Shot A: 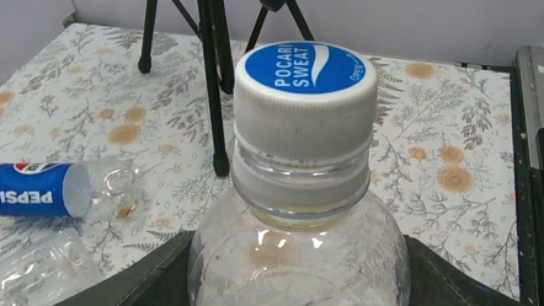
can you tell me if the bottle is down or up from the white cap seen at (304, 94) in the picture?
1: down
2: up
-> 1
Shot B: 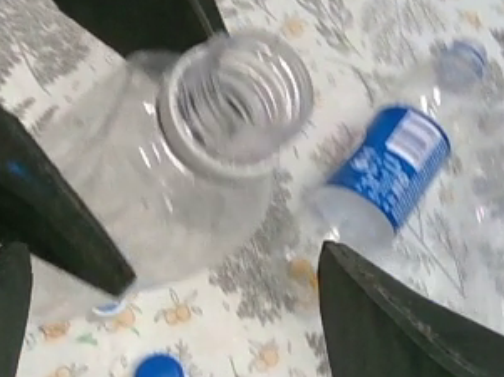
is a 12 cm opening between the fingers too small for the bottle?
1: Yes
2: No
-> 2
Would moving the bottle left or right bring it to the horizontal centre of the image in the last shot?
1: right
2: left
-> 1
